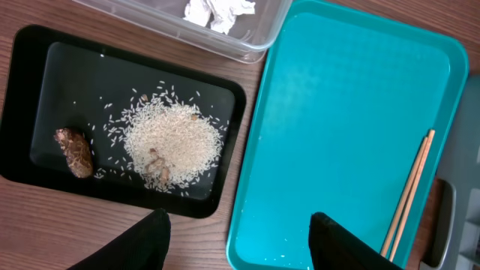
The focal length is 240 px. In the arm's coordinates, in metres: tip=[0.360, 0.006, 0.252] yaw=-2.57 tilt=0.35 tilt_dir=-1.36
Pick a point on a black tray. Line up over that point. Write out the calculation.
Black tray: pixel (69, 70)
Spot straight below the gripper: (216, 136)
Error right in the picture ≈ -0.189 m
Error up in the picture ≈ 0.088 m
Picture right, in the arm's axes = (cos(yaw), sin(yaw)) = (cos(-2.57), sin(-2.57)) = (-0.841, -0.541)
Picture up, in the arm's axes = (-sin(yaw), cos(yaw)) = (0.541, -0.841)
Move = error right × picture right + error up × picture up = -0.189 × (-0.841, -0.541) + 0.088 × (0.541, -0.841) = (0.207, 0.028) m
Target = tip + move = (0.360, 0.006) + (0.207, 0.028) = (0.567, 0.034) m
Distance to move = √(0.207² + 0.028²) = 0.209 m
Lined up already (within 0.02 m)? 0.209 ≥ 0.02, so no
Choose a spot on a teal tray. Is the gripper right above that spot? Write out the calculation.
Teal tray: pixel (365, 73)
Spot straight below the gripper: (216, 136)
Error right in the picture ≈ 0.221 m
Error up in the picture ≈ 0.093 m
Picture right, in the arm's axes = (cos(yaw), sin(yaw)) = (cos(-2.57), sin(-2.57)) = (-0.841, -0.541)
Picture up, in the arm's axes = (-sin(yaw), cos(yaw)) = (0.541, -0.841)
Move = error right × picture right + error up × picture up = 0.221 × (-0.841, -0.541) + 0.093 × (0.541, -0.841) = (-0.136, -0.198) m
Target = tip + move = (0.360, 0.006) + (-0.136, -0.198) = (0.224, -0.192) m
Distance to move = √((-0.136)² + (-0.198)²) = 0.240 m
Lined up (within 0.02 m)? 0.240 ≥ 0.02, so no
